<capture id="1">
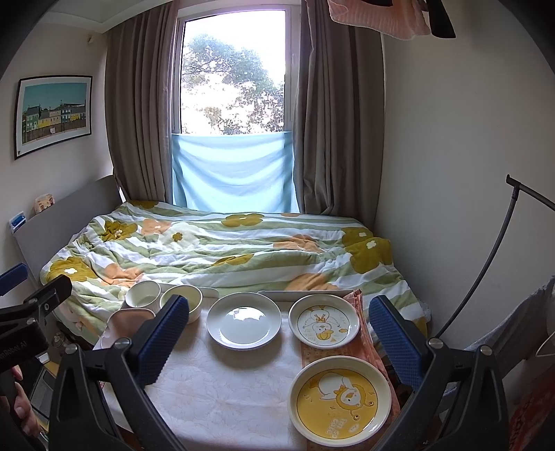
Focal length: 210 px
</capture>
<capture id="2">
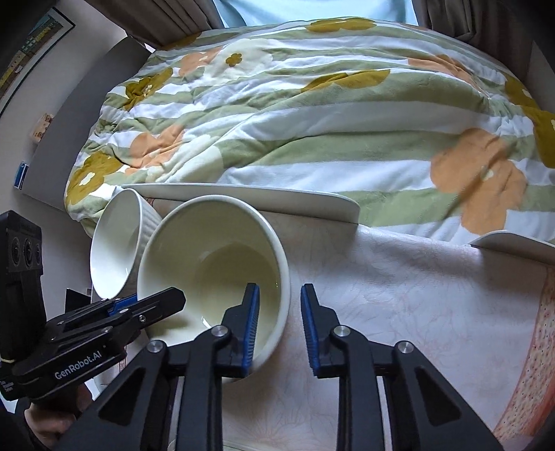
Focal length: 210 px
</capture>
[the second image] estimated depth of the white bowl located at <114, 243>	20.5 cm
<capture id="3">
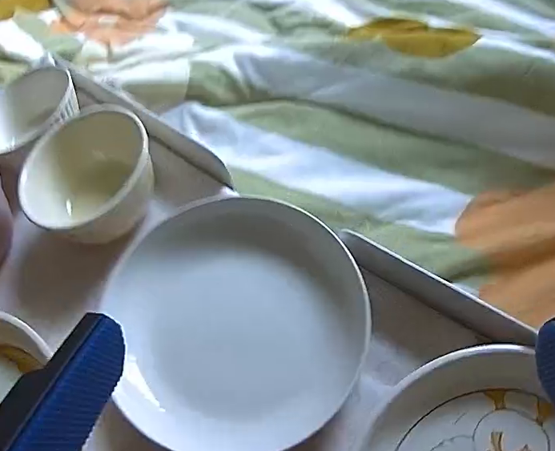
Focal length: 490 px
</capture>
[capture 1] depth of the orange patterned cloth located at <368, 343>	37.8 cm
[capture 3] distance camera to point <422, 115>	54.9 cm
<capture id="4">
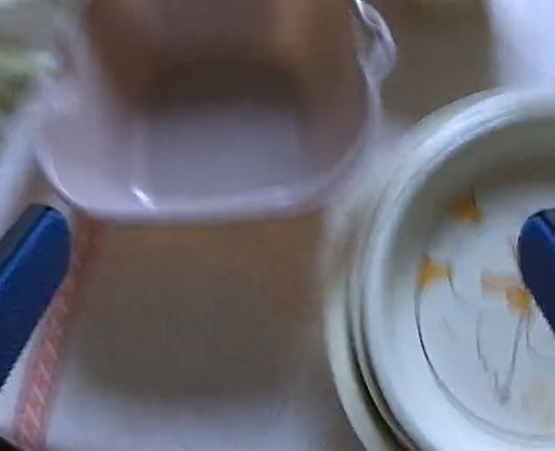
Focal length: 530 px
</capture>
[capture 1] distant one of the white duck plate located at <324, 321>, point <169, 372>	The white duck plate located at <324, 321>
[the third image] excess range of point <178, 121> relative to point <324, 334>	36.2 cm
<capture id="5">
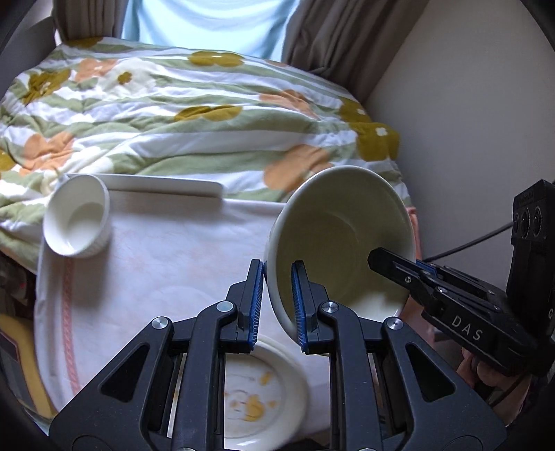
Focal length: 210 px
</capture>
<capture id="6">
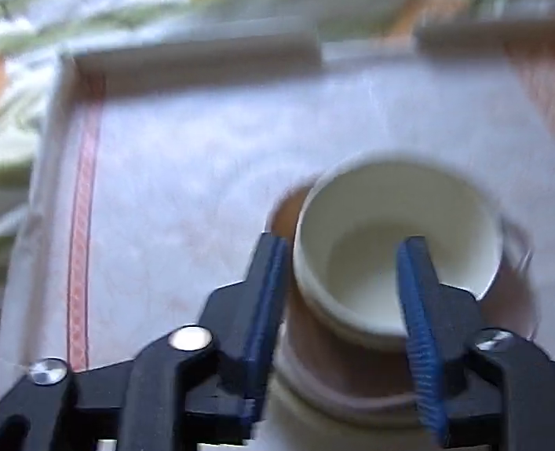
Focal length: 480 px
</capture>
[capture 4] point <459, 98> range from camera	25.8 cm
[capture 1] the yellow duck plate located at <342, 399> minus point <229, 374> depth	-5.8 cm
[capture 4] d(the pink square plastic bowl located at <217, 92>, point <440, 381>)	17.7 cm
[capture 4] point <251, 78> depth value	27.1 cm
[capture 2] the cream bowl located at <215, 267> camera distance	16.5 cm
